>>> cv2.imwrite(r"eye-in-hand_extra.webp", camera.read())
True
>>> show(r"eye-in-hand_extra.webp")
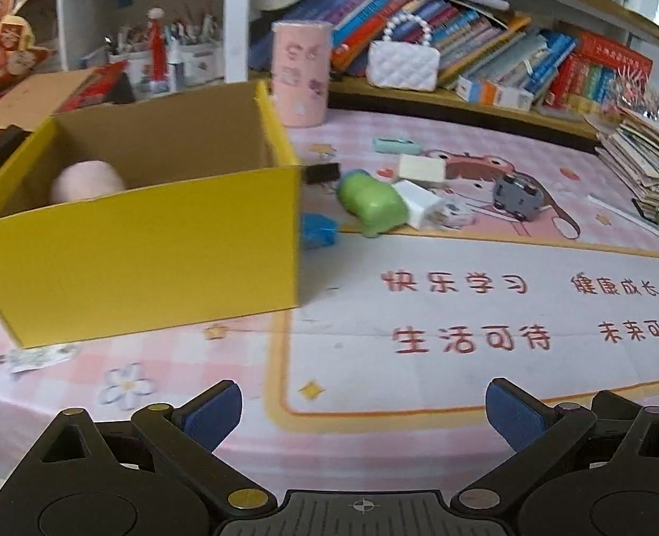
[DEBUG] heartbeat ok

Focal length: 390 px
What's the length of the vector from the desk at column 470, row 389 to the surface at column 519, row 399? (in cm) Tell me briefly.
approx 16.5 centimetres
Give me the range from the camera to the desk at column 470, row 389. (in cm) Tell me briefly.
Roughly 25.8 centimetres from the viewpoint.
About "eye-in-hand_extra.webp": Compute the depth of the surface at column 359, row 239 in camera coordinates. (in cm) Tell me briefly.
It's roughly 38.1 centimetres from the lens.
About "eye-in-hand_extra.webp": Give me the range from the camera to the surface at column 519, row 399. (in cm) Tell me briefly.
Looks like 10.6 centimetres.
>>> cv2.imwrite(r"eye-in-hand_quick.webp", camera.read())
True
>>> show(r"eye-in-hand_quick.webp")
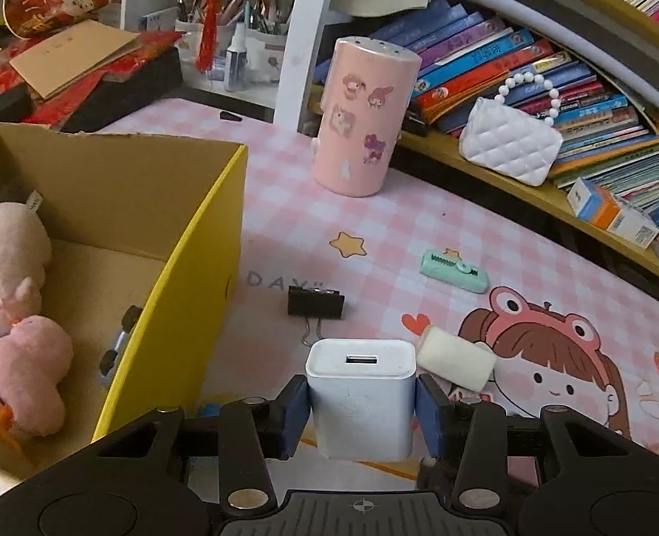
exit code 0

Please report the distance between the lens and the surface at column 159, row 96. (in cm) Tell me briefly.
Approximately 56.3 centimetres.
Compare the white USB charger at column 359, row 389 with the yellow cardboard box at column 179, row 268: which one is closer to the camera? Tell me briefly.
The white USB charger is closer.
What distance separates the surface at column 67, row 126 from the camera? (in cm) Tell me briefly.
About 41.0 centimetres.
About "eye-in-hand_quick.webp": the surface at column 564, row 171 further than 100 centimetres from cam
No.
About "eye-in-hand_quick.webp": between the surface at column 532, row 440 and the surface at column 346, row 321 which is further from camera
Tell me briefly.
It's the surface at column 346, row 321.
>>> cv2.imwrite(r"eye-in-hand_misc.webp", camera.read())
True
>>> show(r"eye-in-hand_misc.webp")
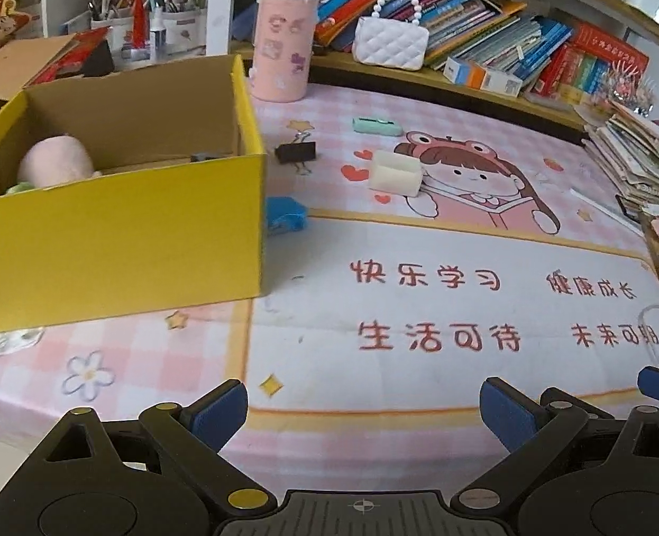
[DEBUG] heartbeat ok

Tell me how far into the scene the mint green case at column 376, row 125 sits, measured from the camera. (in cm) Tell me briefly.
51.5 centimetres.
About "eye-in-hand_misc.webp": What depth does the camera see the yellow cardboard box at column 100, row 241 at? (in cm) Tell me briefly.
About 21.4 centimetres from the camera.
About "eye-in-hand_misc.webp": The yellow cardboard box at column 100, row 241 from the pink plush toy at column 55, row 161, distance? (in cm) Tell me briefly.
Roughly 14.4 centimetres in a straight line.
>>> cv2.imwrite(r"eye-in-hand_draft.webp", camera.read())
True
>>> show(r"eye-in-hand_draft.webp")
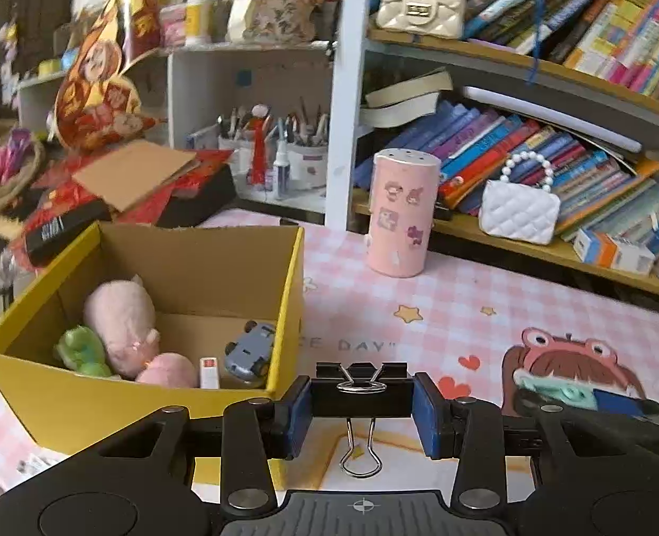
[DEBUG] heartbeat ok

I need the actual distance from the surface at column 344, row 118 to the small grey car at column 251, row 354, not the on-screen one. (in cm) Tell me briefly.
Roughly 40.8 centimetres in a straight line.
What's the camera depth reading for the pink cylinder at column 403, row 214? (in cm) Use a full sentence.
The camera is 50.8 centimetres from the pink cylinder at column 403, row 214.
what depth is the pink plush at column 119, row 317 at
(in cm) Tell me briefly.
Estimated at 33.3 centimetres.
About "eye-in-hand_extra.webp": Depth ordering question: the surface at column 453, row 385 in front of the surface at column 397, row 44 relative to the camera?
Yes.
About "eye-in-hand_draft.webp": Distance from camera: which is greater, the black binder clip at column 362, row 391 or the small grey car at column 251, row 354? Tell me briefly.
That would be the small grey car.
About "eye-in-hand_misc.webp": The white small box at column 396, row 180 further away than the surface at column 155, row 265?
Yes.
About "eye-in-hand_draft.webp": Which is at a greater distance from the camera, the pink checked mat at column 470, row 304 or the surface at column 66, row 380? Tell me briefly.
The pink checked mat at column 470, row 304 is deeper.
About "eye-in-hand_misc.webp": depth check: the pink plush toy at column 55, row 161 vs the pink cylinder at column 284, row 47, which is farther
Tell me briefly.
The pink cylinder, by depth.
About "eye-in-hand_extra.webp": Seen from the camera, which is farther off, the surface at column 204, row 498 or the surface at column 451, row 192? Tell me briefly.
The surface at column 451, row 192 sits farther back.
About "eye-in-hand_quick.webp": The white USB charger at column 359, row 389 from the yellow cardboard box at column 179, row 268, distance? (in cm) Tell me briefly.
9.3 centimetres
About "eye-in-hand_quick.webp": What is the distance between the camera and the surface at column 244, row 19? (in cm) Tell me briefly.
Around 65.2 centimetres.
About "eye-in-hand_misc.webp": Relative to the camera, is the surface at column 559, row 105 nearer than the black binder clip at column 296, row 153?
No.
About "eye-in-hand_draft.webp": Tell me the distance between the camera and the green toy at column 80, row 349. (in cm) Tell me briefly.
30.2 centimetres, roughly.
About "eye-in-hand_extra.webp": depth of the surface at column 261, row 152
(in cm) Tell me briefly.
Maybe 43.1 centimetres.
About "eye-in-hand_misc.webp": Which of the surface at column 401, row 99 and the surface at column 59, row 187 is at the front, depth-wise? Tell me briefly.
That's the surface at column 59, row 187.
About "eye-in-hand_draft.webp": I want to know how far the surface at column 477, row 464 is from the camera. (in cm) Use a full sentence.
The camera is 6.6 centimetres from the surface at column 477, row 464.
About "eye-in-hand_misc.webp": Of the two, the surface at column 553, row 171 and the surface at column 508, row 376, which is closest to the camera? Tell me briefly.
The surface at column 508, row 376, it seems.
